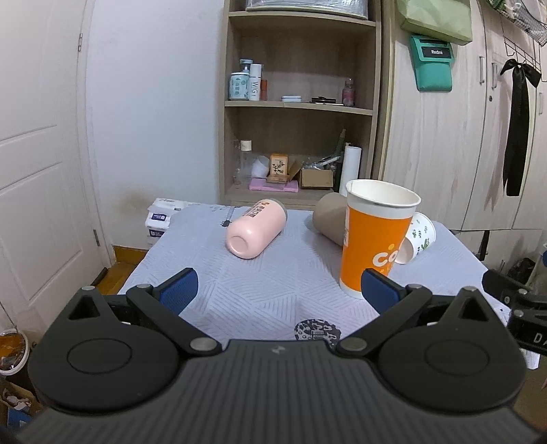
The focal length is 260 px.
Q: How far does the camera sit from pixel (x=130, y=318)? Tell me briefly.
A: Estimated at 0.08 meters.
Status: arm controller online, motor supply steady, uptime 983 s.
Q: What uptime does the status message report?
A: 983 s
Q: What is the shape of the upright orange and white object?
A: It is a tapered cylinder that is wider at the top than at the bottom.
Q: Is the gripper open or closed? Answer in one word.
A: Open
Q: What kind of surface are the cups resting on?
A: They are on a pale grey-blue tabletop in a room with shelves and cabinets.
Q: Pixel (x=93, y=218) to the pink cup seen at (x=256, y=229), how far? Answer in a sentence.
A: They're about 1.34 meters apart.
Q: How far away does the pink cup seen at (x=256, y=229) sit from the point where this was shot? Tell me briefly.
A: About 0.35 meters.
